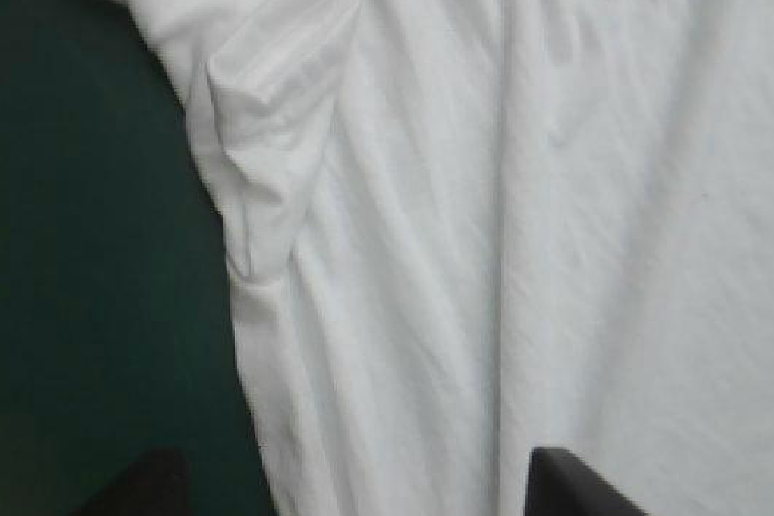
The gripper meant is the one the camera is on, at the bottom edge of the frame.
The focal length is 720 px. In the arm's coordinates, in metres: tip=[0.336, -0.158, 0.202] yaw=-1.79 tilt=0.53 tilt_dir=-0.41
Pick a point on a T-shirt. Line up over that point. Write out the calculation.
T-shirt: pixel (526, 219)
Going straight down, the gripper lands at: (325, 463)
Gap right in the picture ≈ 0.072 m
Gap up in the picture ≈ 0.080 m
Picture right, in the arm's axes = (cos(yaw), sin(yaw)) = (cos(-1.79), sin(-1.79)) = (-0.217, -0.976)
Picture up, in the arm's axes = (-sin(yaw), cos(yaw)) = (0.976, -0.217)
Move = gap right × picture right + gap up × picture up = 0.072 × (-0.217, -0.976) + 0.080 × (0.976, -0.217) = (0.062, -0.088) m
Target = tip + move = (0.336, -0.158) + (0.062, -0.088) = (0.398, -0.246) m
Distance to move = √(0.062² + (-0.088)²) = 0.108 m
Already lined up (within 0.02 m)? 0.108 ≥ 0.02, so no
